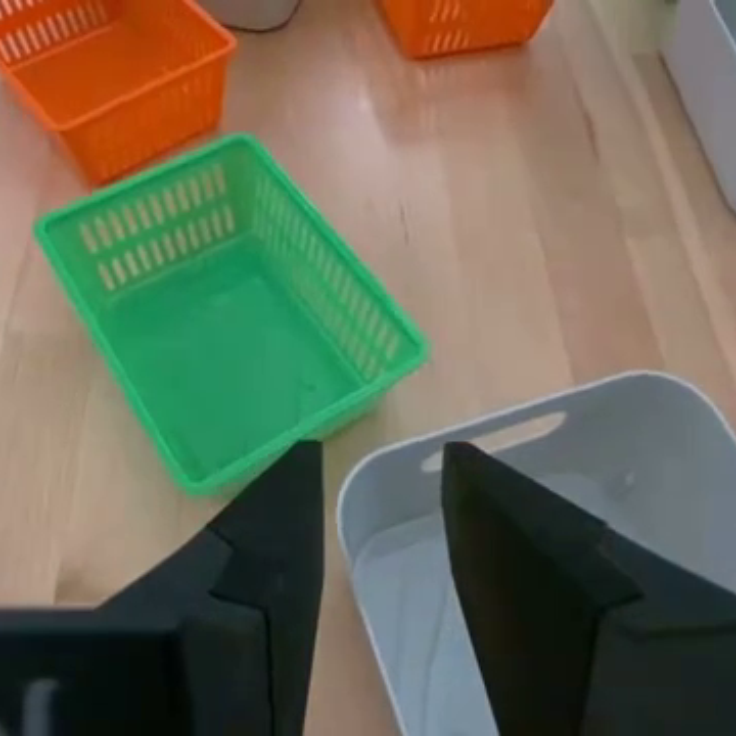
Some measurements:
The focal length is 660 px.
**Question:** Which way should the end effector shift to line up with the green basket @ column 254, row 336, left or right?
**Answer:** Left

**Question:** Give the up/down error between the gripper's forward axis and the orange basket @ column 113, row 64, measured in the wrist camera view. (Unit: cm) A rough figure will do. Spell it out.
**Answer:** Nine centimetres up

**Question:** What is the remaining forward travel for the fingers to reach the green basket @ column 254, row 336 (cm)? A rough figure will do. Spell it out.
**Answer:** Twenty-two centimetres

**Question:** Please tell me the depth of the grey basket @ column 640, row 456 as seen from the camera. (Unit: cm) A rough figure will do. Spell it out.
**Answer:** Twenty-seven centimetres

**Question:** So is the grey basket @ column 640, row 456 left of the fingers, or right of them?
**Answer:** Right

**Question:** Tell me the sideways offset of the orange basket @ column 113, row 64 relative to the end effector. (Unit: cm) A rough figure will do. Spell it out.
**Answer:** Fifteen centimetres left

